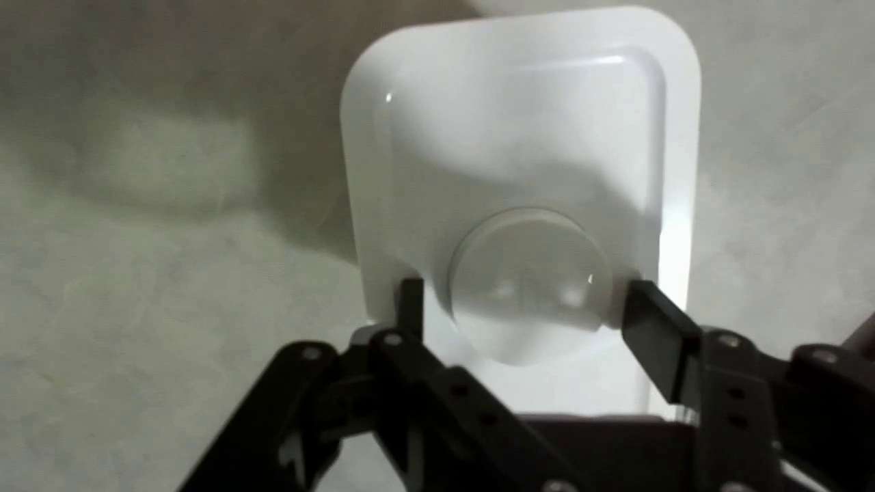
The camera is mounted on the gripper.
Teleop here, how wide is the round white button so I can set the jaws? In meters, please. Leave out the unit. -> 0.053
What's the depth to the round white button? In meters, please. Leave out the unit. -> 0.167
